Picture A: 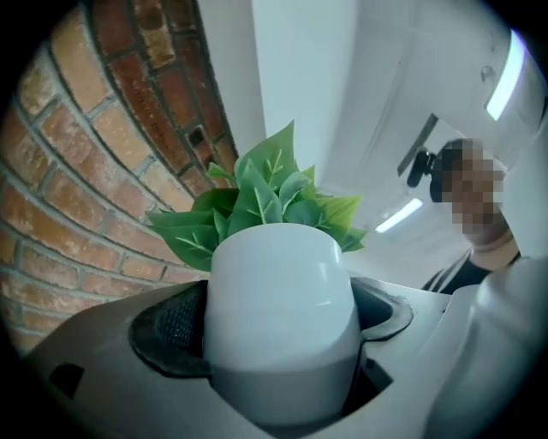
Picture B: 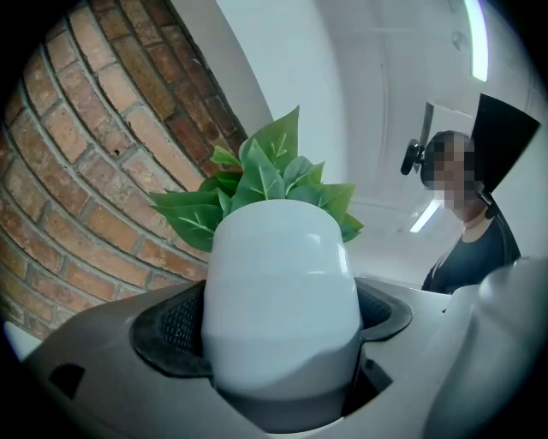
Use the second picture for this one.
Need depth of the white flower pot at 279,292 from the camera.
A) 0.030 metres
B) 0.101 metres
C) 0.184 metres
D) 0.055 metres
D
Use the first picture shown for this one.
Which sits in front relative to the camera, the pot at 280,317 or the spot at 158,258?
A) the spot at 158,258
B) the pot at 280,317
B
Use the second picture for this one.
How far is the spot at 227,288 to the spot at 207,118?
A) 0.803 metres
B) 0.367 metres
B
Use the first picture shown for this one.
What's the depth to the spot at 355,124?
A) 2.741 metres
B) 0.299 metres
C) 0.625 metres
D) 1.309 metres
D
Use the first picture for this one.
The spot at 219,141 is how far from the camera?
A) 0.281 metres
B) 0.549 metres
A
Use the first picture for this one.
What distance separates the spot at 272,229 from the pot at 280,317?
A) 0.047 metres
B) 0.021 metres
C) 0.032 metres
A
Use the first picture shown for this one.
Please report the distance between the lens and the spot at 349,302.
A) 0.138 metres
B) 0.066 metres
B
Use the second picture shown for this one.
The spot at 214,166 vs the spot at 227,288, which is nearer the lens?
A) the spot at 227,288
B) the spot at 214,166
A
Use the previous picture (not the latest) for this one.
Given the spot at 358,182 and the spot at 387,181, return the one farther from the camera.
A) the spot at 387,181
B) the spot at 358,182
B
